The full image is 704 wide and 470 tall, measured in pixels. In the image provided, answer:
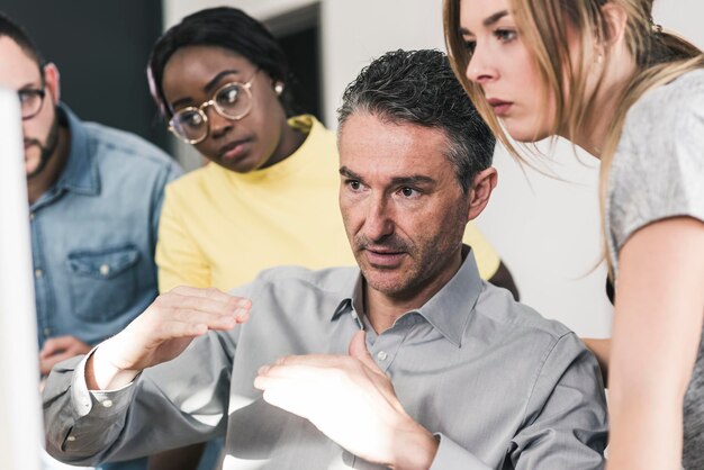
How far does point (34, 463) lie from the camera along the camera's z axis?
484 mm

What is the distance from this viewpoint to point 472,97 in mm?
842

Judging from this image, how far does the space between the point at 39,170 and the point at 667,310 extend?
956 millimetres

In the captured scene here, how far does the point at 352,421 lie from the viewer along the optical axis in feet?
2.63

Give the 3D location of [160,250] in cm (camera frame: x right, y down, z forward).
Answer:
(-25, 2, 126)

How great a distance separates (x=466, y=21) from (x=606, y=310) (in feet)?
1.10

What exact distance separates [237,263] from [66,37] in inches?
21.0

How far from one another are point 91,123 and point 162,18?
8.4 inches

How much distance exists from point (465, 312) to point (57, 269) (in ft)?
2.13

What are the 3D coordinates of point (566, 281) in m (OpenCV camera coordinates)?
(0.22, 0.05, 0.98)

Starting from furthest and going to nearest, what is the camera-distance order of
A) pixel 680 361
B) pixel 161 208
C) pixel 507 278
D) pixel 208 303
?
pixel 161 208 → pixel 507 278 → pixel 208 303 → pixel 680 361

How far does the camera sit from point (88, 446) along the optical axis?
0.99 m

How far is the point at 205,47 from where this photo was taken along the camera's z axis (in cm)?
118

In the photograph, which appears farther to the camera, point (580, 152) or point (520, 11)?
point (580, 152)

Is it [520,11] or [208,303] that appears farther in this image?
[208,303]

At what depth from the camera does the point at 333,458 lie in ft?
3.10

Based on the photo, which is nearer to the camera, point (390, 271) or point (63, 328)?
point (390, 271)

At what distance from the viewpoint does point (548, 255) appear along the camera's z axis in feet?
3.26

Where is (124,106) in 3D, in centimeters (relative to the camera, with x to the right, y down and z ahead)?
(-35, -20, 144)

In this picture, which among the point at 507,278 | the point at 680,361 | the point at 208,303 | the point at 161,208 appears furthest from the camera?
the point at 161,208

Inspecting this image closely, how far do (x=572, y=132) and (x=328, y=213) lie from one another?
16.1 inches

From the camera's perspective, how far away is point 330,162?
3.63 ft

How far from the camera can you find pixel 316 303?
103 centimetres
